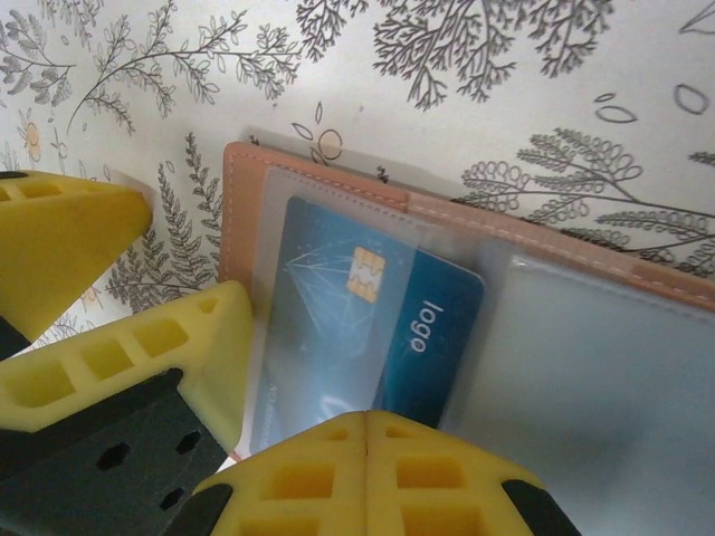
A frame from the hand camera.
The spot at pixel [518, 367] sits 8.5 cm from the camera.
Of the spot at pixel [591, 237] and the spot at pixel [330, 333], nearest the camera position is the spot at pixel [591, 237].
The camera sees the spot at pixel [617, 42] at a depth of 7.2 cm.
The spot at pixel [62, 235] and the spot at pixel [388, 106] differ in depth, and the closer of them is the spot at pixel [388, 106].
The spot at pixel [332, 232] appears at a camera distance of 10.3 cm.
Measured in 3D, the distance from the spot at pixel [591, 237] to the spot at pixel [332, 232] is 5.5 cm.
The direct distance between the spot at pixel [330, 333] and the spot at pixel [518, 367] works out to 4.5 cm.
